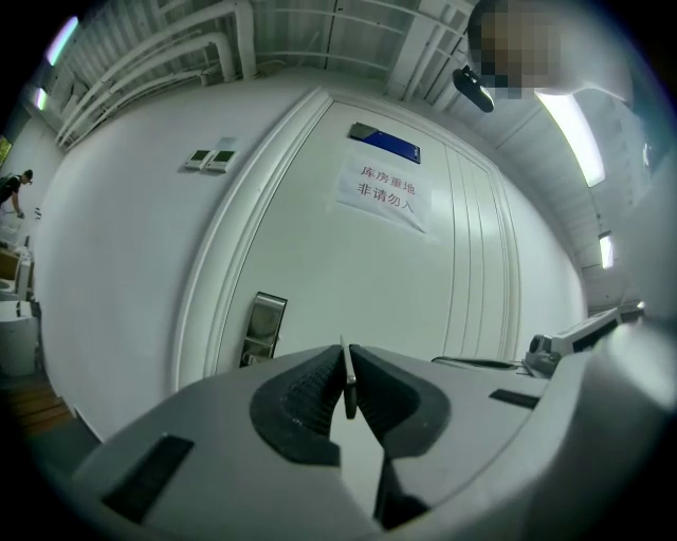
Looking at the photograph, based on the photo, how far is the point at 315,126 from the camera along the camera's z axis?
47.8 cm

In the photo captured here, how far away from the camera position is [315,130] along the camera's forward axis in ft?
1.549

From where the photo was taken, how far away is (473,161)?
621mm

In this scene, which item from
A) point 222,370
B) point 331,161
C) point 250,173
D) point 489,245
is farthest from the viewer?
point 489,245

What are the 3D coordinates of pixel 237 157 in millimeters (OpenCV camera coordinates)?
(-329, -350, 392)

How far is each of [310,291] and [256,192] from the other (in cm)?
29.5

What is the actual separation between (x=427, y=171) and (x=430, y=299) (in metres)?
0.478

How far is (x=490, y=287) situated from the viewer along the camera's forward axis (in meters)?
0.454

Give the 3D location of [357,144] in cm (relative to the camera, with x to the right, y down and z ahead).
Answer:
(5.4, -44.1, 48.1)

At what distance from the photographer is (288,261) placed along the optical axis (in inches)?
14.22

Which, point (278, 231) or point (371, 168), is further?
point (371, 168)

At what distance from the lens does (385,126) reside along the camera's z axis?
541mm

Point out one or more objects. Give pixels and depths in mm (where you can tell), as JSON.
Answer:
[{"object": "thin metal key", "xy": [348, 381]}, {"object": "paper sign", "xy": [383, 193], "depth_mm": 446}, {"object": "lock plate", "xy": [262, 329], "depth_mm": 311}]

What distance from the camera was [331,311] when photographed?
0.353 m

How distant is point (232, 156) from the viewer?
38.0 cm

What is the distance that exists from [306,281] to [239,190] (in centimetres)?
29.7

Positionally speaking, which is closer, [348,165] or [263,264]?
[263,264]

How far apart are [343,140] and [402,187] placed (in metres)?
0.273
